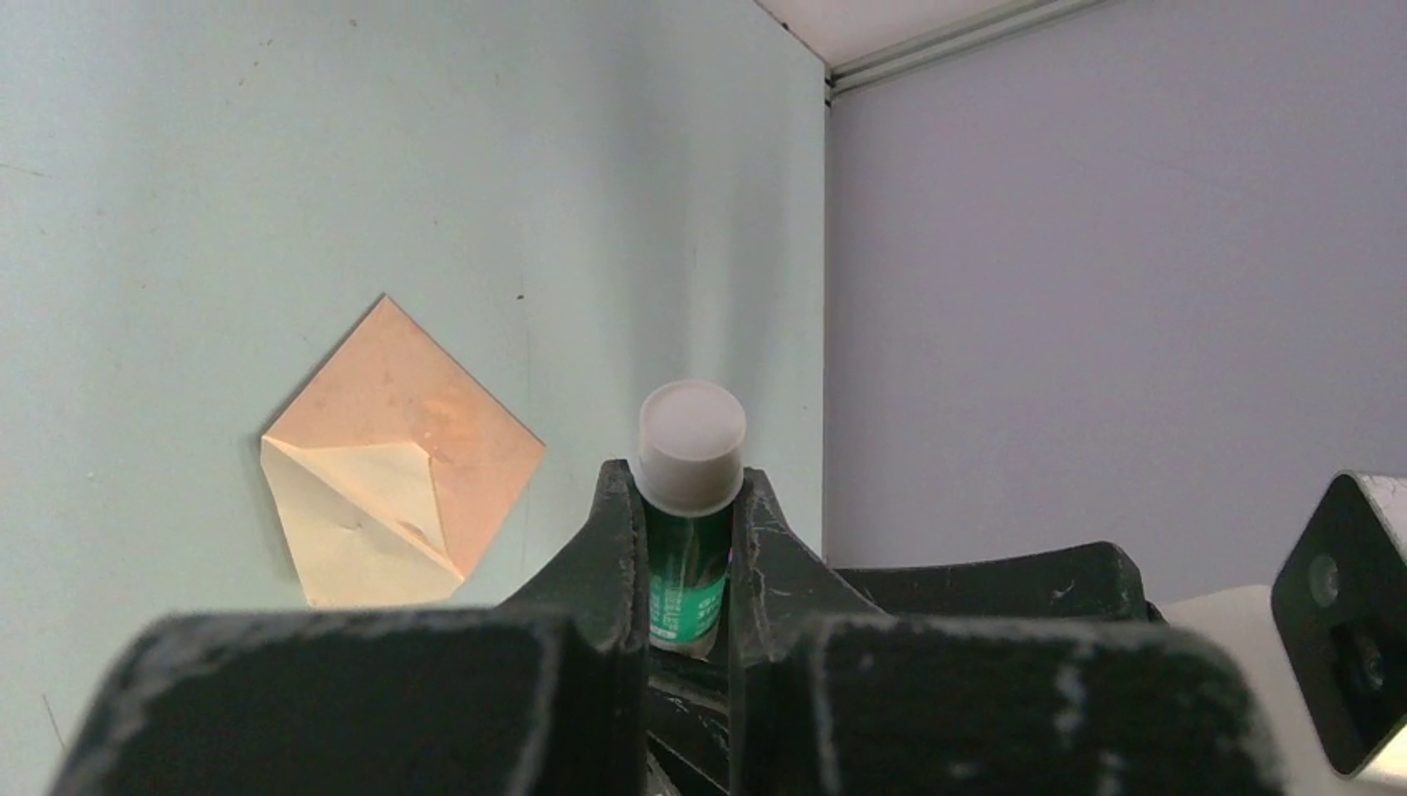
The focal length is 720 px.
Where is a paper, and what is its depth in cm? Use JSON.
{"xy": [397, 460], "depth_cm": 44.9}
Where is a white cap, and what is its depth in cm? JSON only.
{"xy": [691, 410], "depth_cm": 11.7}
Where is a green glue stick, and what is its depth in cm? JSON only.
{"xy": [686, 468], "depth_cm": 11.2}
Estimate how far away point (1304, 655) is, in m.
0.131
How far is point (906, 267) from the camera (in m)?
0.907
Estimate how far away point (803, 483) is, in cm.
83.0
